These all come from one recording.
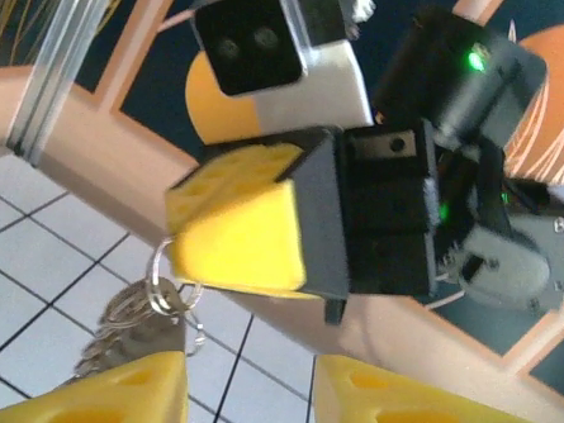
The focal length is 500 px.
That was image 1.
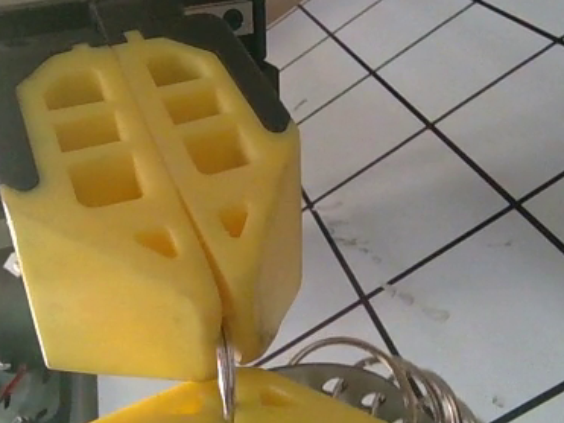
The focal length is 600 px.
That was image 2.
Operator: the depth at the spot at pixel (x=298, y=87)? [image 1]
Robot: Approx. 214 mm.
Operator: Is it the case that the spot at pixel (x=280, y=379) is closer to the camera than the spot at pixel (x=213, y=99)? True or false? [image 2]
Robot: True.
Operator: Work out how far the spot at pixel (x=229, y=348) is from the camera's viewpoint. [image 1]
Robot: Approx. 595 mm.
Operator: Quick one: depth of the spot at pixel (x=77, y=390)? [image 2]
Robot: Approx. 422 mm.
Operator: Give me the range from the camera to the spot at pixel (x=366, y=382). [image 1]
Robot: Approx. 81 mm.
